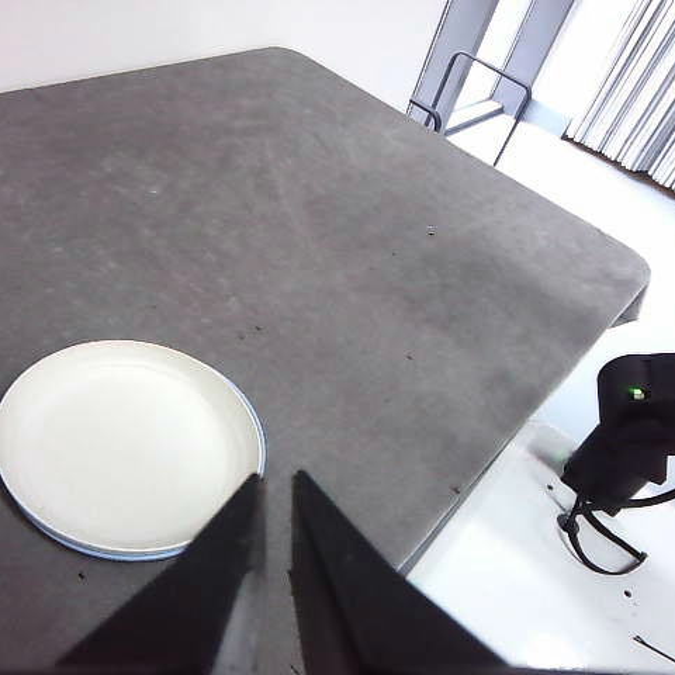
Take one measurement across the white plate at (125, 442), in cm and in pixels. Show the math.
True size ≈ 19.7 cm
Edge pixels: (36, 524), (203, 363)
Size in pixels = √((203 - 36)² + (524 - 363)²) = 232 px
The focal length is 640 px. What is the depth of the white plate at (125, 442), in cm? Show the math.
Distance = focal length · true size / size in pixels = 640 · 19.7 / 232 = 54.3 cm
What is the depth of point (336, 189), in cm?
90.5
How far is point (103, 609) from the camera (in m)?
0.430
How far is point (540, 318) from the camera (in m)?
0.797
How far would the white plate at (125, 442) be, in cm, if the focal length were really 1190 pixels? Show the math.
Distance = focal length · true size / size in pixels = 1190 · 19.7 / 232 = 101.0 cm
